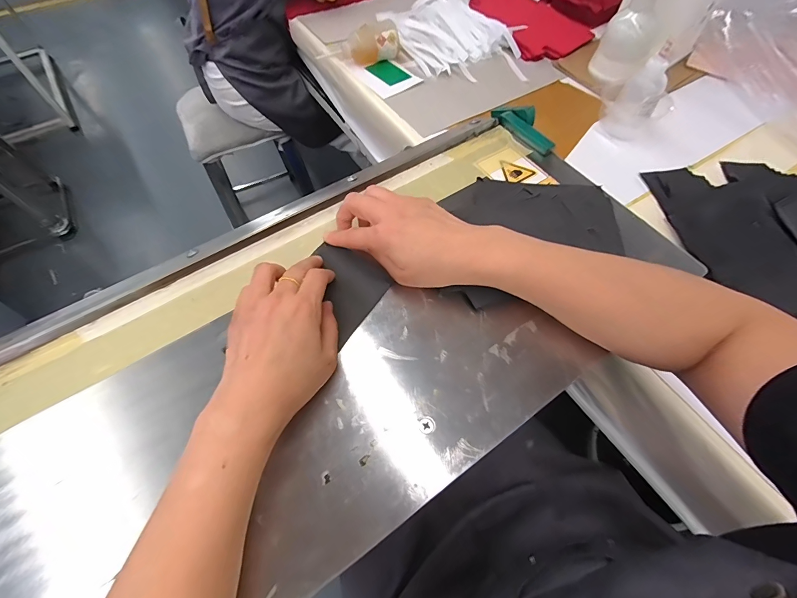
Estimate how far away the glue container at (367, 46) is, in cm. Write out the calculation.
Endpoints: (341, 52), (399, 36)
Actual size ≈ 12.2 cm
Size in pixels = √((399 - 341)² + (52 - 36)²) = 60 px
Focal length ≈ 360 px
Depth = focal length · actual size / size in pixels = 360 · 12.2 / 60 = 73.2 cm
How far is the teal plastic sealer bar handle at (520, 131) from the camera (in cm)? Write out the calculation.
Endpoints: (500, 107), (551, 153)
Actual size ≈ 8.5 cm
Size in pixels = √((551 - 500)² + (153 - 107)²) = 69 px
Depth = focal length · actual size / size in pixels = 360 · 8.5 / 69 = 44.3 cm
